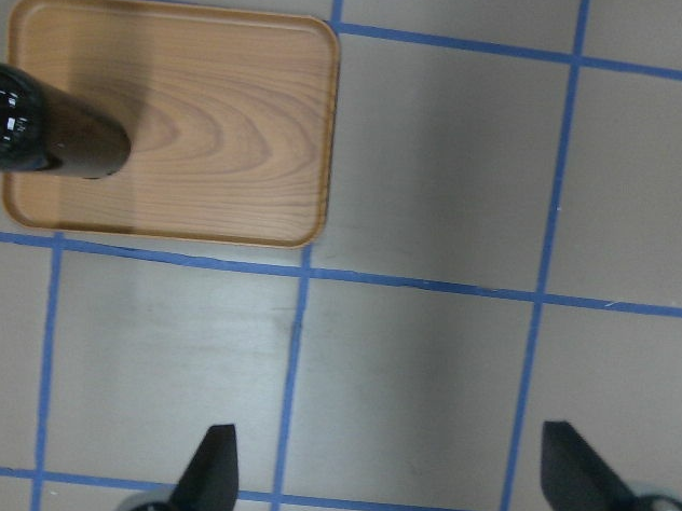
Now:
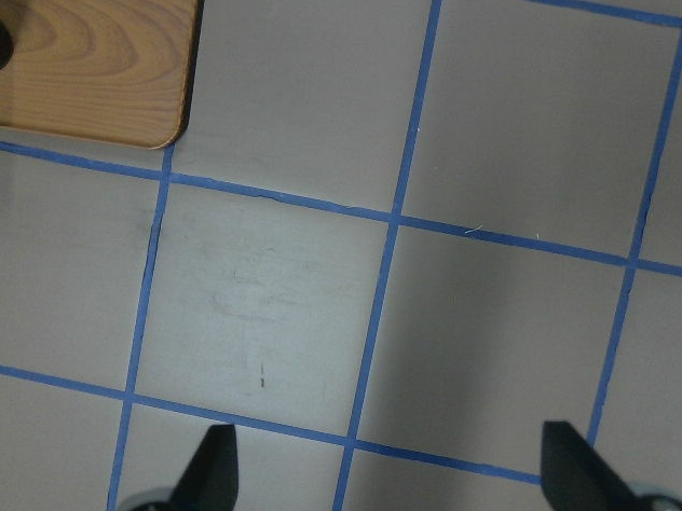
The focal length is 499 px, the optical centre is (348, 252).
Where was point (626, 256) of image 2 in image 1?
out of view
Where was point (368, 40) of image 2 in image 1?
[505, 123]
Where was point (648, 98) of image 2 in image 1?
out of view
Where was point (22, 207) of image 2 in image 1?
[150, 314]
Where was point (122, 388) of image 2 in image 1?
[269, 490]
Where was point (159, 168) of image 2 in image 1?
[298, 264]
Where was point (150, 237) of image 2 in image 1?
[292, 335]
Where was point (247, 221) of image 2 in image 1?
[392, 311]
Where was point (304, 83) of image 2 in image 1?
[444, 169]
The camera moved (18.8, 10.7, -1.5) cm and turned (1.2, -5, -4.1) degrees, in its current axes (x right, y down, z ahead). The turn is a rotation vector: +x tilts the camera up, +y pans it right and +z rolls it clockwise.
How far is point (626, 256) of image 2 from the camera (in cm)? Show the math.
Same point in image 1: out of view, so can't triangulate
Estimated depth ≈ 50.0 cm
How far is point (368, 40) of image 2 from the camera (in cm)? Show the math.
Same point in image 1: (505, 123)
Lens distortion: small
Corrected for the turn = (505, 123) rotated by (-1.2, 5, 4.1) degrees = (562, 143)
Disparity in x = 562 − 368 = 194 px
Pixels from centre = 562 − 348 = 214 px
Depth = (focal length × move right − pixels from centre × move ahead) / disparity = (499 × 18.8 − 214 × (-1.5)) / 194 = (9381.2 − (-321)) / 194 = 9702.2 / 194 = 50.0 cm
